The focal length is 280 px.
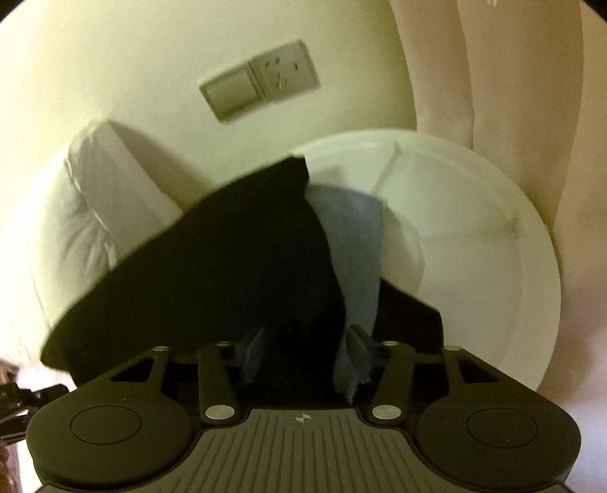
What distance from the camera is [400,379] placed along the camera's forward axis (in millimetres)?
69

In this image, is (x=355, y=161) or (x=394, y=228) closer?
(x=394, y=228)

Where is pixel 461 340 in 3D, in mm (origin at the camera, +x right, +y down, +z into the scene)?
(150, 72, 234)

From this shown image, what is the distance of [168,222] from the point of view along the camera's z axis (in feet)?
1.583

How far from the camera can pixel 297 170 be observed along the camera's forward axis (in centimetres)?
31.7

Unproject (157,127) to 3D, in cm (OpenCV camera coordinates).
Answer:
(-24.8, -23.3, 39.3)

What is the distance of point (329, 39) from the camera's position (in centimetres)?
32.9

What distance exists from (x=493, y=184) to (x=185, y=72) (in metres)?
0.467

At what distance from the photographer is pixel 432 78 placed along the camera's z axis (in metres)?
0.288

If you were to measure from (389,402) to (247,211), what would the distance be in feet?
0.812

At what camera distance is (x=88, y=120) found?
33.0 centimetres

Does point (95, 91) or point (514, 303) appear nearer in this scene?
point (514, 303)

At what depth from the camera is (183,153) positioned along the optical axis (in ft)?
1.472

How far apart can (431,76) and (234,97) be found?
29.9 centimetres

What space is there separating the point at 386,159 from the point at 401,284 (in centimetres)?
20.4

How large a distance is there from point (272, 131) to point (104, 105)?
1.000ft

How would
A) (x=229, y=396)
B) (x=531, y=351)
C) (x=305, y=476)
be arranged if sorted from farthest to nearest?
(x=531, y=351) > (x=229, y=396) > (x=305, y=476)

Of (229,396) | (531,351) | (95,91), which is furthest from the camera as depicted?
(95,91)

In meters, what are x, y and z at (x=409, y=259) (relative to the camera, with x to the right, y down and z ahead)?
(0.118, -0.006, 0.302)

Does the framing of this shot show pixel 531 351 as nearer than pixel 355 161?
Yes

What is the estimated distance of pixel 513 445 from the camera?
37mm

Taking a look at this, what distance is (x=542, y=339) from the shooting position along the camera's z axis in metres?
0.192

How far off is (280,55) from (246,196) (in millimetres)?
251
